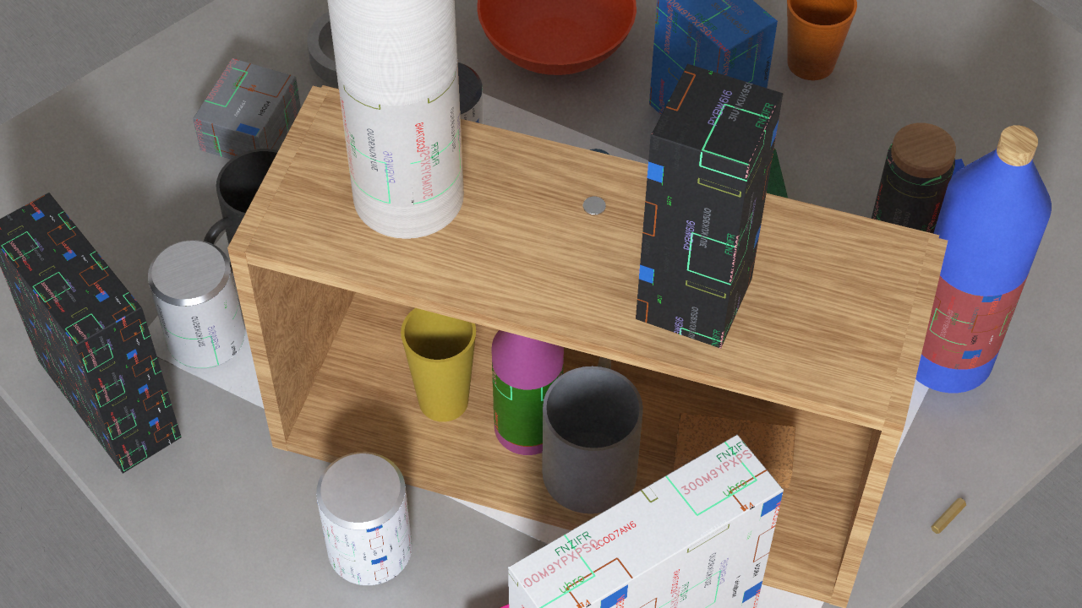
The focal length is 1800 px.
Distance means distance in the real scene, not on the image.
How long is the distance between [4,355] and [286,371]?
0.311m

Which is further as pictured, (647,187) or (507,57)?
(507,57)

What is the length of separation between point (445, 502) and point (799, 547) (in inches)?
12.41

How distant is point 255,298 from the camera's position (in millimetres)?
1448

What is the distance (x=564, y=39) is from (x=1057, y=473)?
3.352ft

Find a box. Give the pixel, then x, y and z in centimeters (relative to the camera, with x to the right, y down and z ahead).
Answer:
(87, 332), at (-36.9, 2.3, 146.7)

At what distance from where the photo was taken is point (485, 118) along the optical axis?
1.875 m

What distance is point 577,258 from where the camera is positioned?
139.4 cm

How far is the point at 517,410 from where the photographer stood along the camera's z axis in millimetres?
1563

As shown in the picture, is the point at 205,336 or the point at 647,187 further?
the point at 205,336

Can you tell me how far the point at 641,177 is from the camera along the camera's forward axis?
1.442 metres

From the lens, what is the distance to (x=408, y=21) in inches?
47.86

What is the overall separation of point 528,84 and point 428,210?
0.552 metres

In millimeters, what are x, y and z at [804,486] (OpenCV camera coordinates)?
(235, 163, 1604)

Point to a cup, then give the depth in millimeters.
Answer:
(439,377), 1568 millimeters

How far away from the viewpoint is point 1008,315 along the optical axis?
159.6 cm

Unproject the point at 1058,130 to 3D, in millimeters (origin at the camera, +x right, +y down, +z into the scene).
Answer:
(538, -181, 1871)

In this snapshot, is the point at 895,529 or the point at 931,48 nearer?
the point at 895,529

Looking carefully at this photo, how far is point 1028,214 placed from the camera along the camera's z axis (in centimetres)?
148.4
